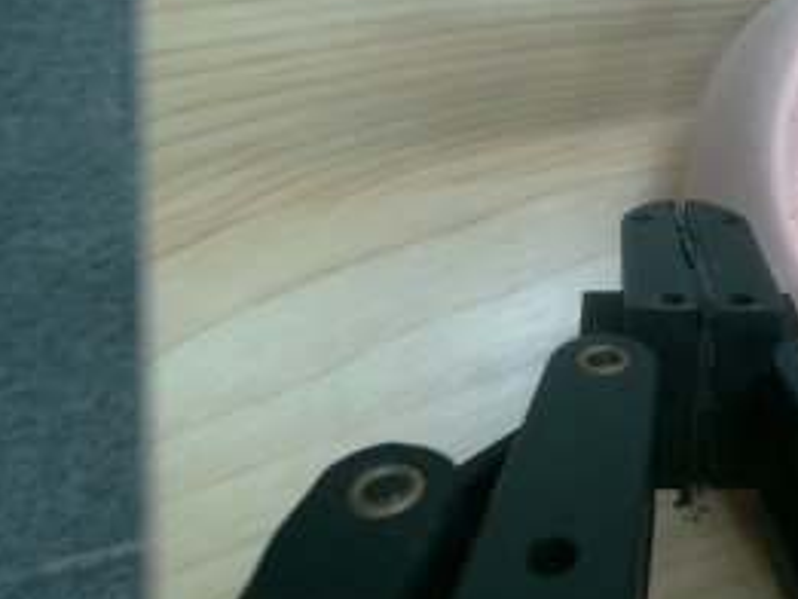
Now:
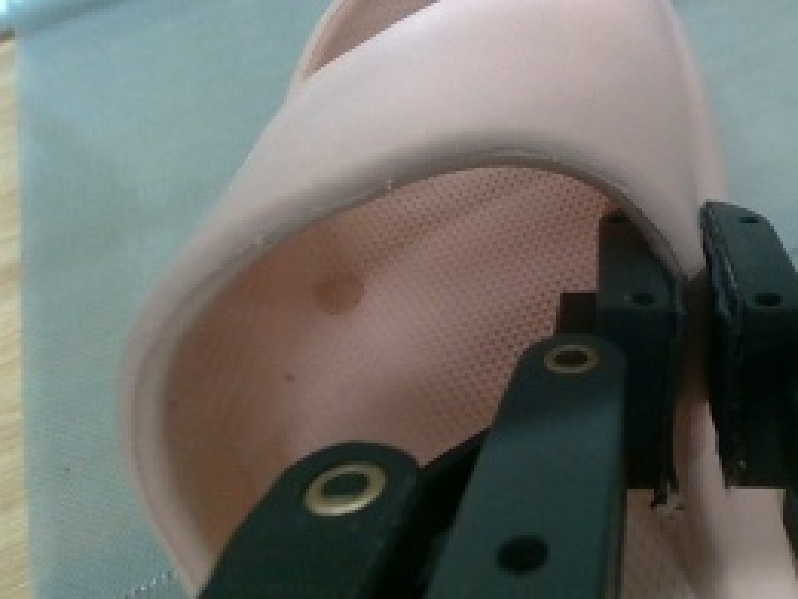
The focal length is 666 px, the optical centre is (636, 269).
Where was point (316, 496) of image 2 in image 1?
on the gripper
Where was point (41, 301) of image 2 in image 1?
out of view
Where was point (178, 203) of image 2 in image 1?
out of view
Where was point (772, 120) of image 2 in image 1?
out of view
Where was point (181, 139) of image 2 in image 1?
out of view
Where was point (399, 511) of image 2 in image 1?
on the gripper
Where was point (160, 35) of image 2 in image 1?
out of view
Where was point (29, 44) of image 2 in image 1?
out of view
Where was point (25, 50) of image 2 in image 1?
out of view
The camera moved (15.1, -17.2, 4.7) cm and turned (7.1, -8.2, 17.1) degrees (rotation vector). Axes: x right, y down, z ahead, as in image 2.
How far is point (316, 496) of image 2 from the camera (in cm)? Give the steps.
Same point in image 1: it moves with the camera, so can't triangulate
Depth by eye ≈ 5.9 cm
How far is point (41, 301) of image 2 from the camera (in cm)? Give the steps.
Same point in image 1: out of view, so can't triangulate
Depth by eye ≈ 18.2 cm
